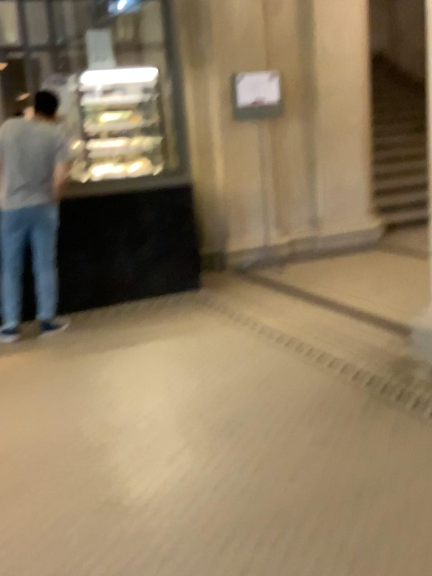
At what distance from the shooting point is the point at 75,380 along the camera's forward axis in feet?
14.4

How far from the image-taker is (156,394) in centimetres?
405

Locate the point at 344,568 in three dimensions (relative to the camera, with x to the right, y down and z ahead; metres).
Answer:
(0.42, 0.91, 2.39)

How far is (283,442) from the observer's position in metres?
3.33

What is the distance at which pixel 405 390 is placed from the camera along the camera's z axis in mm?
3793

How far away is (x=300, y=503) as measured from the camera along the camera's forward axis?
2801 millimetres

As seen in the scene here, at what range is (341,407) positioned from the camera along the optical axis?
3.65 meters

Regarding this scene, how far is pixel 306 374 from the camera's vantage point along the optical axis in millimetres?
4158

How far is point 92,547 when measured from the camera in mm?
2627

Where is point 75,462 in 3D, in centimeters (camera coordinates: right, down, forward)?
(-63, 78, 330)

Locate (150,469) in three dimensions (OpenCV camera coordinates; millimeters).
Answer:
(-281, 777, 3173)

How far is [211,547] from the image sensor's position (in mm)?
2569
